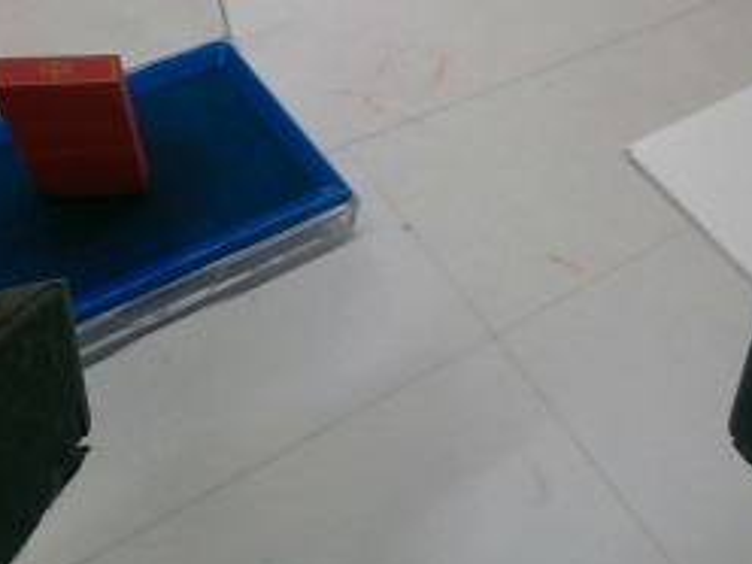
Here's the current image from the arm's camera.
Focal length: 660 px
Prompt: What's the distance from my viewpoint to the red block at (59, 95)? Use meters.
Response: 0.169 meters, roughly.

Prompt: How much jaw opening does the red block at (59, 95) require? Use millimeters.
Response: Close to 33 millimeters.

